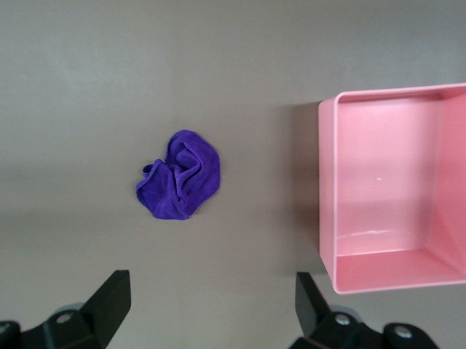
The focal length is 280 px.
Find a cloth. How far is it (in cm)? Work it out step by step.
Location: (175, 185)
Edge pixels: (151, 211), (211, 145)
Size in the image = √((211 - 151)² + (211 - 145)²) = 89 px
True size ≈ 16.3 cm
Depth = focal length × true size / size in the image = 280 × 16.3 / 89 = 51.3 cm
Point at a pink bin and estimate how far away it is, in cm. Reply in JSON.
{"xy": [392, 145], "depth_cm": 50.3}
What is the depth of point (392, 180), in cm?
51.7
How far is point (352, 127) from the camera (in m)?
0.49
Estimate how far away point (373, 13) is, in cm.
45.6
